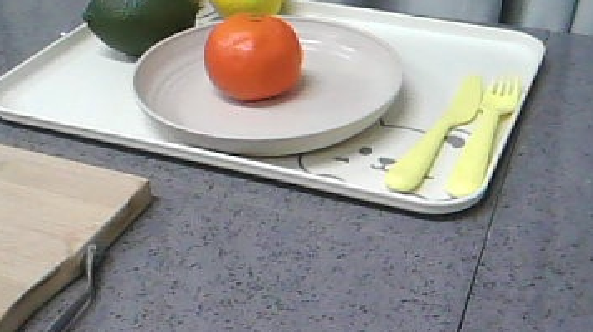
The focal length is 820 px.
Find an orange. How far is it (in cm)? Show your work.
Position in the image: (251, 48)
Edges: (205, 57), (301, 57)
Apparent size = 301 - 205 = 96 px
True size ≈ 6.9 cm
Distance from the camera = focal length · true size / apparent size = 820 · 6.9 / 96 = 58.9 cm
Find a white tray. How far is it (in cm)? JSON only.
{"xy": [70, 87], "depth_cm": 63.8}
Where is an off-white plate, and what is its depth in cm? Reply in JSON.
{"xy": [351, 70], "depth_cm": 64.9}
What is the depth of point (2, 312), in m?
0.41
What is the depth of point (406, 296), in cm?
44.1
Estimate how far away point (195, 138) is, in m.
0.53
